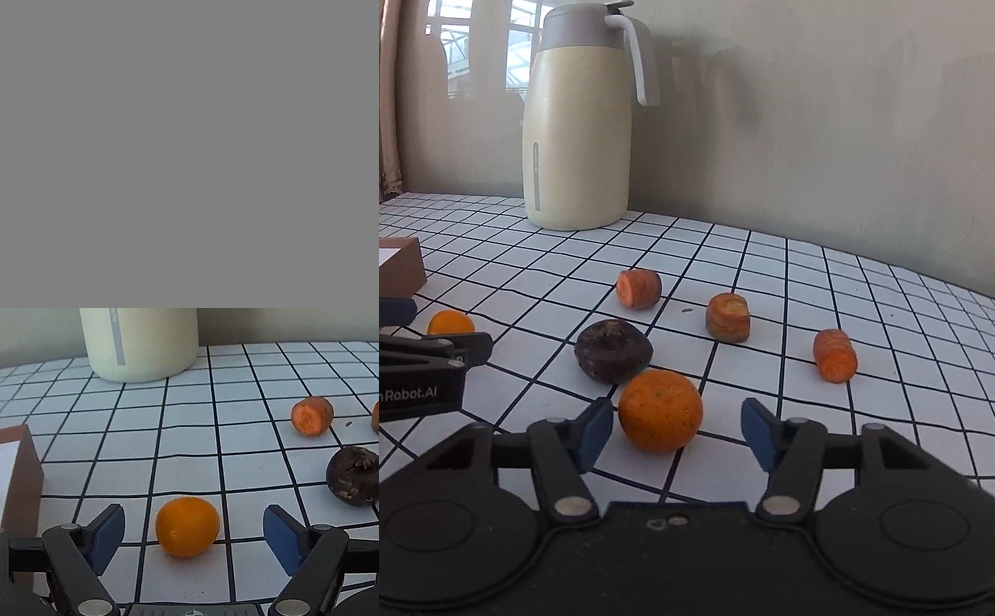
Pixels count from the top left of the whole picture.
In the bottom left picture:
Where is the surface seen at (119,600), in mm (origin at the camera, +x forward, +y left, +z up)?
(158, 35, -70)

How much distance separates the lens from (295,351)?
0.401 meters

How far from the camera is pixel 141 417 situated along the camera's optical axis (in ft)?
0.978

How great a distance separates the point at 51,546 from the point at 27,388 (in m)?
0.348

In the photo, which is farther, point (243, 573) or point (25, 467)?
point (25, 467)

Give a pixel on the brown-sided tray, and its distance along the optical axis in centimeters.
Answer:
[26,474], 19.4 centimeters

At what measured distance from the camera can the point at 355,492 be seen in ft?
0.597

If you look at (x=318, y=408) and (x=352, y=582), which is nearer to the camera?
(x=352, y=582)

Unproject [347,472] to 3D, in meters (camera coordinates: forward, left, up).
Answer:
(0.187, -0.094, -0.008)

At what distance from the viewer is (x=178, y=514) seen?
167mm

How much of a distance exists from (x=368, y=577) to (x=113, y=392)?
11.49 inches

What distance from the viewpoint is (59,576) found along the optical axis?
7.3 cm

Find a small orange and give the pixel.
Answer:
(188, 527)

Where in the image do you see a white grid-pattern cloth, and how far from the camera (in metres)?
[194, 411], 0.299 metres

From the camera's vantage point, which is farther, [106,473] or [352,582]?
[106,473]

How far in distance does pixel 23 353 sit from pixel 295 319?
425mm

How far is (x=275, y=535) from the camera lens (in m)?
0.120

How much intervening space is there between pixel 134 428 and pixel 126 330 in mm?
106

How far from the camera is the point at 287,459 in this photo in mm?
235

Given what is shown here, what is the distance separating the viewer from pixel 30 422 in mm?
309
